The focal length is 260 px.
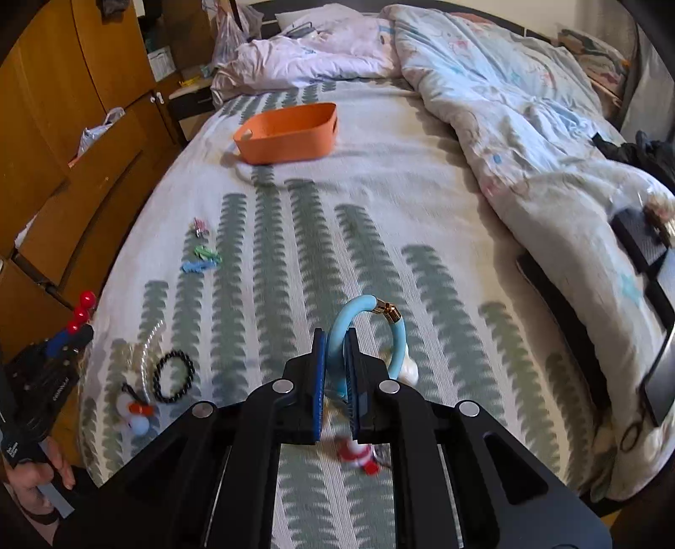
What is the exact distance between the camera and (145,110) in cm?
99.2

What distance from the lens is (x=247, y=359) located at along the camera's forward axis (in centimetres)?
26.8

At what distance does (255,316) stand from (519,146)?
503 mm

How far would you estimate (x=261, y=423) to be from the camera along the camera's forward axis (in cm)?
6.2

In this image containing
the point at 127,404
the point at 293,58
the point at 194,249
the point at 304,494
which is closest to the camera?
the point at 304,494

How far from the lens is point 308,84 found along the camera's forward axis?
2.341 ft

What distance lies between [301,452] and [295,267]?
215 millimetres

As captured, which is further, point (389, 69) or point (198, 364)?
point (389, 69)

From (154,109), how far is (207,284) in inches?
60.37

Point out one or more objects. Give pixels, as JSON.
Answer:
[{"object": "black bead bracelet", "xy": [174, 377]}, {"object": "pale blue bangle", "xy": [367, 334]}]

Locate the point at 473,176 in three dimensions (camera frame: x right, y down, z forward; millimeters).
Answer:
(250, -169, 397)

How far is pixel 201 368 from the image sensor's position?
0.265 m

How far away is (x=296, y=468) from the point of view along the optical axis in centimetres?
19.9

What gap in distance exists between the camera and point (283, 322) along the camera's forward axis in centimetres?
28.2

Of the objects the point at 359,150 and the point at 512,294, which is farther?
the point at 359,150

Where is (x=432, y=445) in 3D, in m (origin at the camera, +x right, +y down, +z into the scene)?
(0.025, 0.044, 0.052)

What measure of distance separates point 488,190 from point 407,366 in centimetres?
30.8

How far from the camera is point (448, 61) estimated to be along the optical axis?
64.7 centimetres
